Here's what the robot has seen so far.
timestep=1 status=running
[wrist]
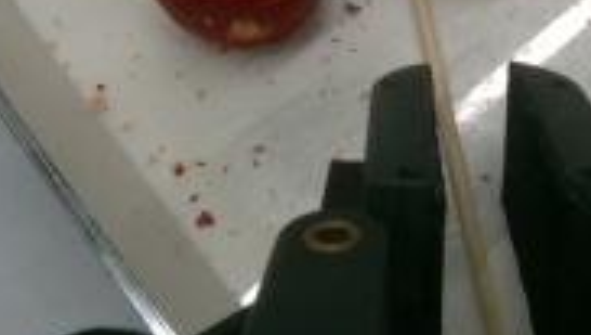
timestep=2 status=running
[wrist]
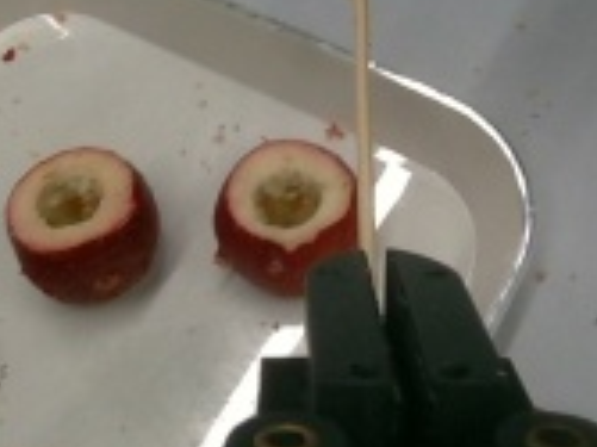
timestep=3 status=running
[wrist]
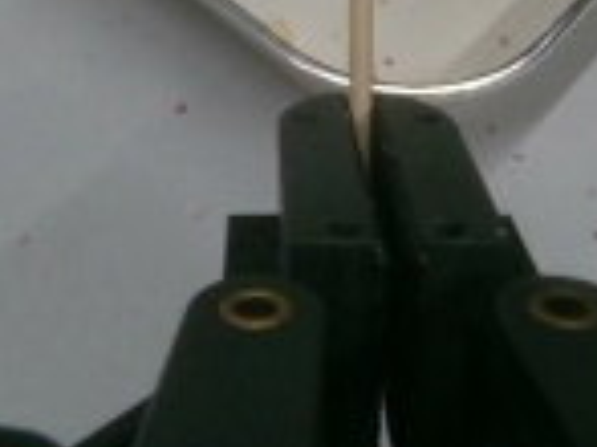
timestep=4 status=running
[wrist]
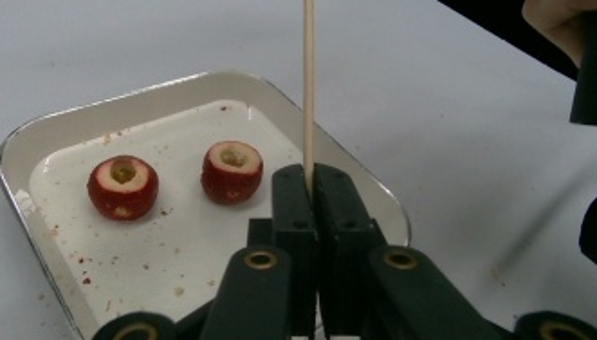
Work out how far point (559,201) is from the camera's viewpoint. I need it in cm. Point (559,201) sits about 26.9 centimetres away.
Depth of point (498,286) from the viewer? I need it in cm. Approximately 20.6 centimetres.
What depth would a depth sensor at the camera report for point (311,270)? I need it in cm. 7.3 centimetres.
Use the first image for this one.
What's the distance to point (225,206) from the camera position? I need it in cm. 11.6 centimetres, roughly.
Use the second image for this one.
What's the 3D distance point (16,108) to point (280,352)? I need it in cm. Close to 8.9 centimetres.
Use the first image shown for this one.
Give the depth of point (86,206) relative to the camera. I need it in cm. I'd estimate 10.2 centimetres.
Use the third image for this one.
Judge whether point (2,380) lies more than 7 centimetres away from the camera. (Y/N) Y
